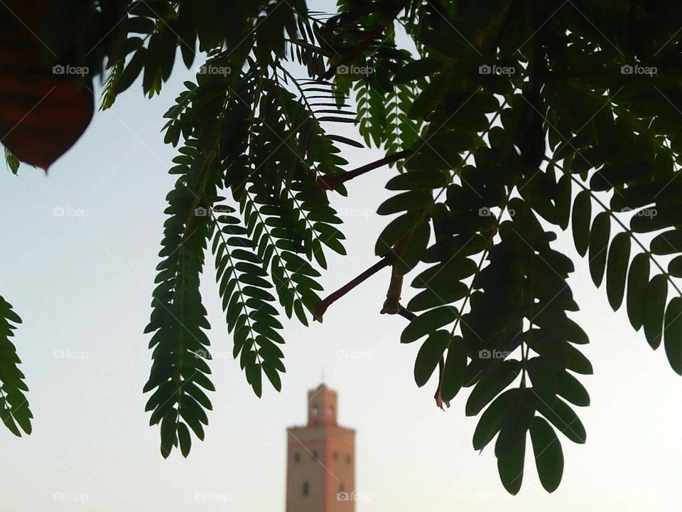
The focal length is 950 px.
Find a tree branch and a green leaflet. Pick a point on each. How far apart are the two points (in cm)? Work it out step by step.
Tree branch: at (350, 286), depth ≈ 26.0 cm
Green leaflet: at (617, 269), depth ≈ 24.7 cm
Difference across the image ≈ 6.9 cm
Depth difference = 26.0 − 24.7 = 1.3 cm
Straight-line distance = √(difference across the image² + depth difference²) = √(6.9² + 1.3²) = 7.0 cm
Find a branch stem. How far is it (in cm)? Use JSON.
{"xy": [359, 171], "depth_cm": 25.1}
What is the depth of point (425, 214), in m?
0.25
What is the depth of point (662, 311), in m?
0.25
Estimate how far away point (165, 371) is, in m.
0.28
